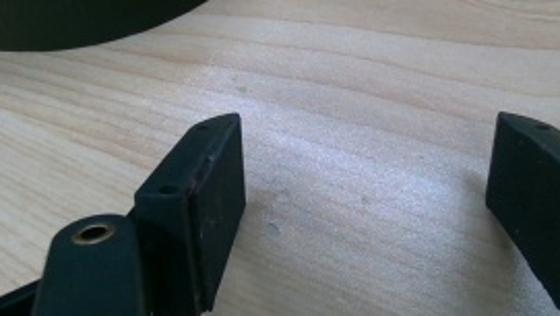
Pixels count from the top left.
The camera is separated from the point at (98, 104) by 0.126 m.
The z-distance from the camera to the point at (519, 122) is 0.080 m.
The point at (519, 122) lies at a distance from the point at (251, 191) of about 0.061 m.
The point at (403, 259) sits 0.097 m from the camera.
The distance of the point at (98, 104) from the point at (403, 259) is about 0.089 m.
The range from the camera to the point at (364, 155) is 0.109 m.
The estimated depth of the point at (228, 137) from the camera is 0.084 m.
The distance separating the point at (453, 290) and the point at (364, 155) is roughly 0.036 m.
